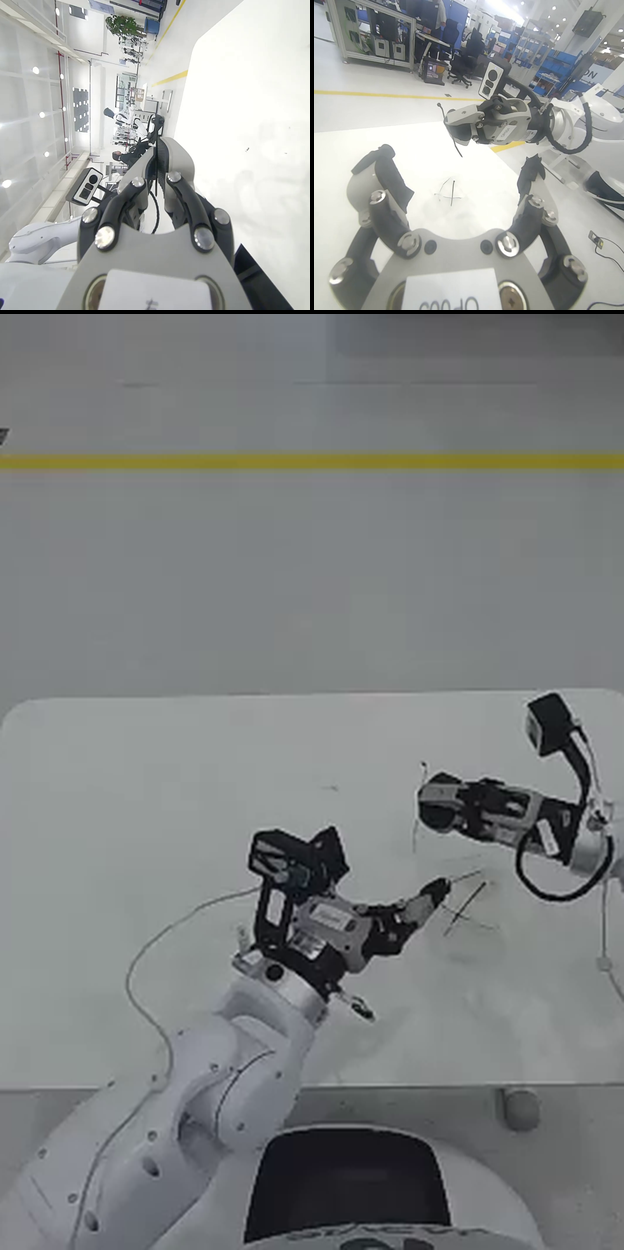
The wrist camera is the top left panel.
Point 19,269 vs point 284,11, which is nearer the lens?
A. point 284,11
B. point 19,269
A.
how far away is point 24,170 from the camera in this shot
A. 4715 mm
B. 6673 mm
A.
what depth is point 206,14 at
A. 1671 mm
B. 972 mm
A.
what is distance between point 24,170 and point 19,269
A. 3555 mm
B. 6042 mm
B.
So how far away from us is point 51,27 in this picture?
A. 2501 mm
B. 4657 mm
B.
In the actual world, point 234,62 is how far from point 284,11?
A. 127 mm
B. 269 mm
A.
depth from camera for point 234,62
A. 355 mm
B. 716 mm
A.
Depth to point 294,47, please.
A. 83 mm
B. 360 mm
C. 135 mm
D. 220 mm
D.
